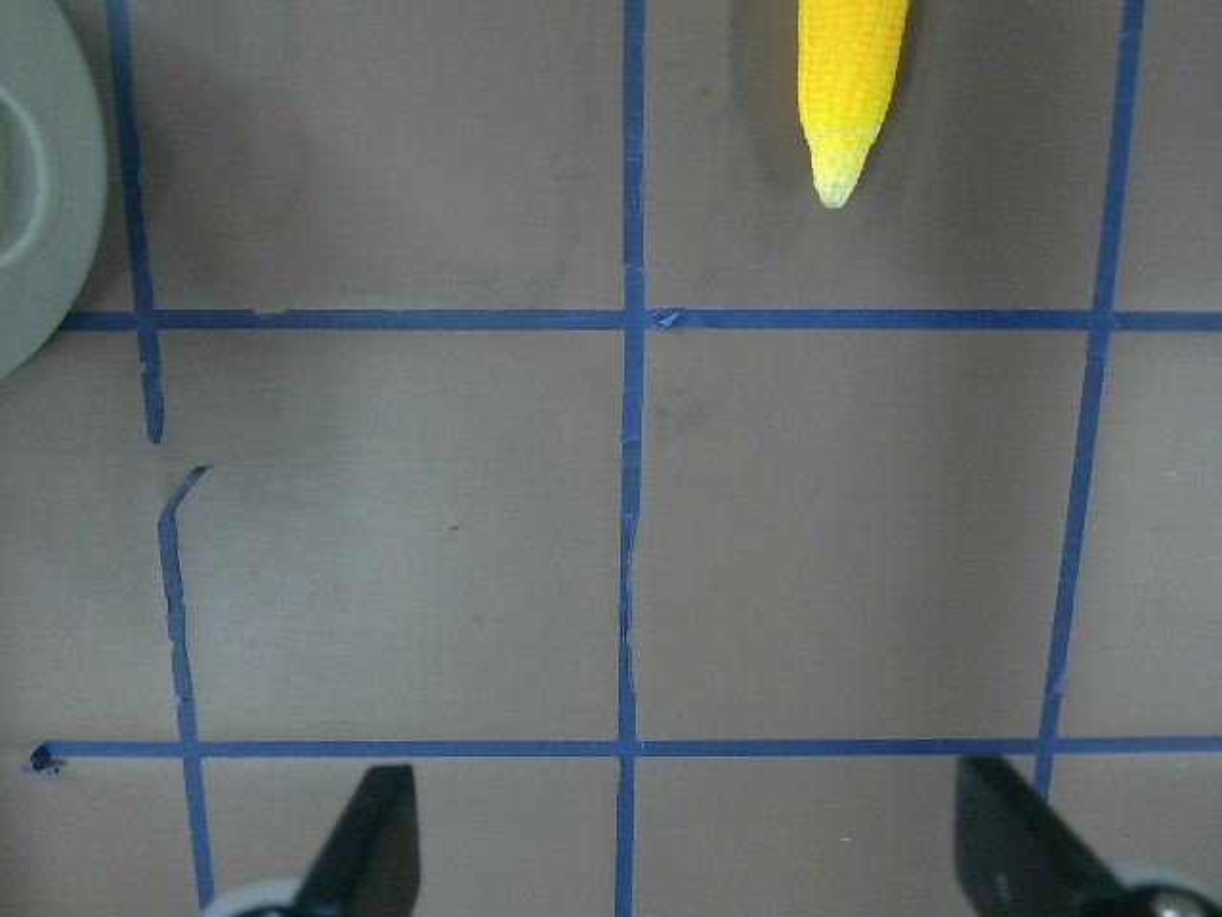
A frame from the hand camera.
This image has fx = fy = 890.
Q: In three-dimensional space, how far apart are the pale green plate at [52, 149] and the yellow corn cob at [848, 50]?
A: 13.7 in
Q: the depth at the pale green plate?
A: 15.2 in
